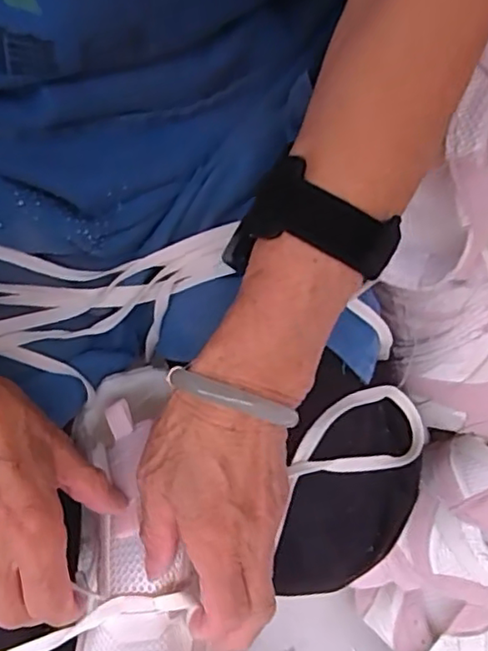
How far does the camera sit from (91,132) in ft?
1.126

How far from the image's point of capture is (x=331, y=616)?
64.4 cm

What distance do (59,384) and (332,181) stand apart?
0.204m

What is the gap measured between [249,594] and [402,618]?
36.0 centimetres

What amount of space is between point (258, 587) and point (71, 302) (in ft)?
0.672

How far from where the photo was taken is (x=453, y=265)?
29.8 cm

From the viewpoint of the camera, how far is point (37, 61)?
0.286 meters

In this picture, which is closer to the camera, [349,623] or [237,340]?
[237,340]

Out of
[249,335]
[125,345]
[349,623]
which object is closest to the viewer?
[249,335]

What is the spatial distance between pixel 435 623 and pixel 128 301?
16.46 inches

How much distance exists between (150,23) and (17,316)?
171 millimetres

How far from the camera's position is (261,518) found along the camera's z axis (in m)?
0.281

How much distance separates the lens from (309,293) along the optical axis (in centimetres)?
27.6

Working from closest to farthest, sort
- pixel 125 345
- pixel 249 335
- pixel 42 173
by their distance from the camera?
pixel 249 335, pixel 42 173, pixel 125 345

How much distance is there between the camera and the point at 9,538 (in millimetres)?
250

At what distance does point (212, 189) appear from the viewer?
372 millimetres

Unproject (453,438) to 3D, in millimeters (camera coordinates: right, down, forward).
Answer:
(158, 91, 483)

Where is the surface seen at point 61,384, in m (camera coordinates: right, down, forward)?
(-0.114, 0.038, 0.370)

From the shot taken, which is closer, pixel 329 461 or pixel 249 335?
pixel 249 335

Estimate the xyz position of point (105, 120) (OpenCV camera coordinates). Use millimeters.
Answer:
(-76, -107, 343)

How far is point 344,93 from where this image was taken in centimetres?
26.6

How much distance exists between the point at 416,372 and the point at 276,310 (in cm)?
24.2
